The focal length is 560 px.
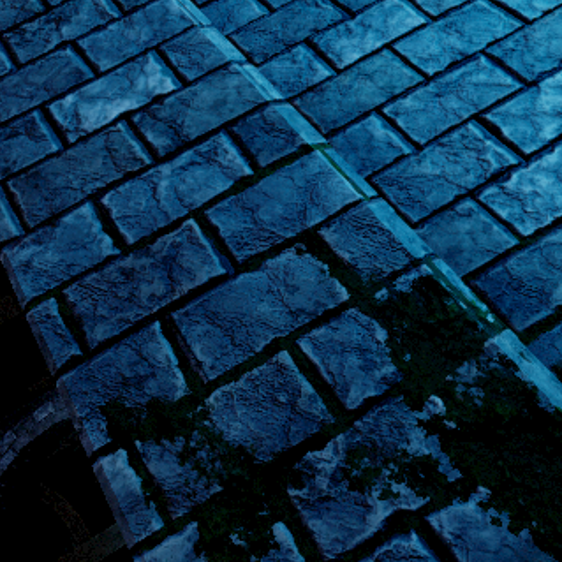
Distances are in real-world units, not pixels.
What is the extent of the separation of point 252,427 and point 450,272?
20.6 inches

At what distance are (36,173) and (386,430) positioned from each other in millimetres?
1012

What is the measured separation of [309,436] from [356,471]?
98 mm

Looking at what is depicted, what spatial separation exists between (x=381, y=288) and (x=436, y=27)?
1168mm

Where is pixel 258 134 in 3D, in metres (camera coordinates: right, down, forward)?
(-0.06, -0.36, 1.38)

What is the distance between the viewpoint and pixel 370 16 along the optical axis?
198 centimetres

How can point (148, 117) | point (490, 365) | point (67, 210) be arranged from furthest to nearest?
point (148, 117) > point (67, 210) > point (490, 365)

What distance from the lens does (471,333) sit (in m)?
1.15

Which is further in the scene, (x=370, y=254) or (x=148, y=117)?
(x=148, y=117)

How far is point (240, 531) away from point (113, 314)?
0.50 metres

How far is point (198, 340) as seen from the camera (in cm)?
114

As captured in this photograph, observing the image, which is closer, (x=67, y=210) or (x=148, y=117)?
(x=67, y=210)

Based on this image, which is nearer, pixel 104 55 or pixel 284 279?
pixel 284 279

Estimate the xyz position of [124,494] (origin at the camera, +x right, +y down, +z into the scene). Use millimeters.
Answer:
(-290, 390, 1006)

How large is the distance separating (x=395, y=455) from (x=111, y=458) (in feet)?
1.69

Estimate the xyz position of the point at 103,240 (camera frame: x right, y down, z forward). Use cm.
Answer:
(-41, -9, 125)

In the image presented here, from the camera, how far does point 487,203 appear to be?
163 centimetres

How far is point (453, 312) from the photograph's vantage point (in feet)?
3.83

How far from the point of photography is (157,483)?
3.33ft

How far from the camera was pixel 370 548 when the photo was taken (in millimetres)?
976

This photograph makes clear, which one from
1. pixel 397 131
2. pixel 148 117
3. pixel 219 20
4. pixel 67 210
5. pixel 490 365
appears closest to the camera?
pixel 490 365

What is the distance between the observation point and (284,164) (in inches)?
52.8

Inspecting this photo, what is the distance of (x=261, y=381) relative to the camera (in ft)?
3.62
